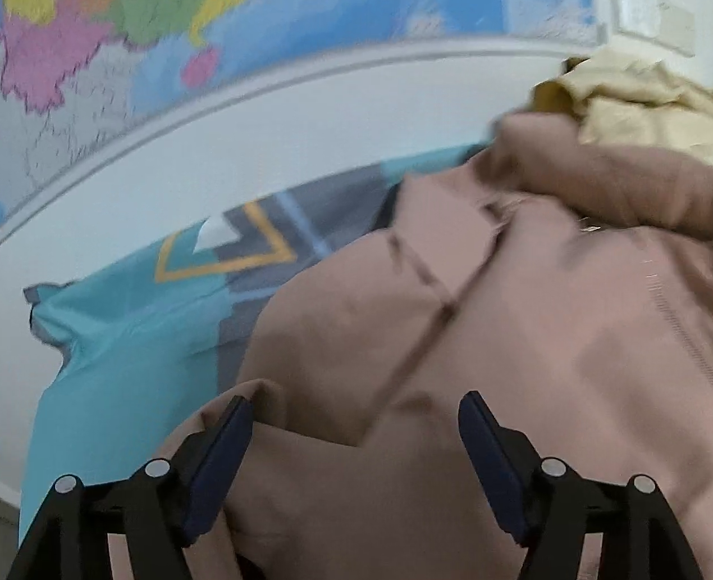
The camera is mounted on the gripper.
Locate the teal patterned sheet and estimate the distance from the camera (centimetres). Format: JSON
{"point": [128, 328], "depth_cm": 30}
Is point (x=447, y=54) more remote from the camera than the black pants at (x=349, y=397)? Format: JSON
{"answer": null}
How far from the camera would you say the large dusty-pink garment at (x=521, y=345) is (centimetres)? No need to be exact. Format: JSON
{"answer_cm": 15}
